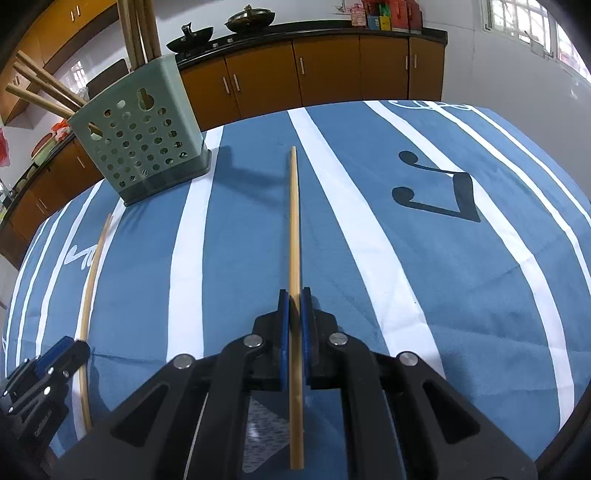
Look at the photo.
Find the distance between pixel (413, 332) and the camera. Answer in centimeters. 10.7
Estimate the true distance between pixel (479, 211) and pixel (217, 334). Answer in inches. 8.9
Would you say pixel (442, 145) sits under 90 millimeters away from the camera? No
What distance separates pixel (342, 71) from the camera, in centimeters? 107.6
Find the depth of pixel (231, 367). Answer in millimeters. 60
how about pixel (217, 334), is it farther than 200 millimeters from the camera No
